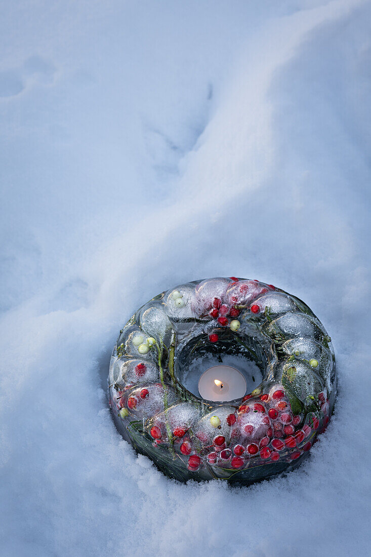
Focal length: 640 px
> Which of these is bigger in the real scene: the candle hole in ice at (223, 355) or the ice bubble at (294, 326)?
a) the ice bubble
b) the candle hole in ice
b)
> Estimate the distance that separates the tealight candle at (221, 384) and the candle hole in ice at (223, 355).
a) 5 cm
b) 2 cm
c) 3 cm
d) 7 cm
a)
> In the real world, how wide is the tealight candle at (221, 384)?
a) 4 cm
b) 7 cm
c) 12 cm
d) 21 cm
a)
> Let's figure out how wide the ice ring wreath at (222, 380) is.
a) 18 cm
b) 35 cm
a)
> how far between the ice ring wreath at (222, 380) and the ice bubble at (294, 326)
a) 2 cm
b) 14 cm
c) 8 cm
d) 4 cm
c)
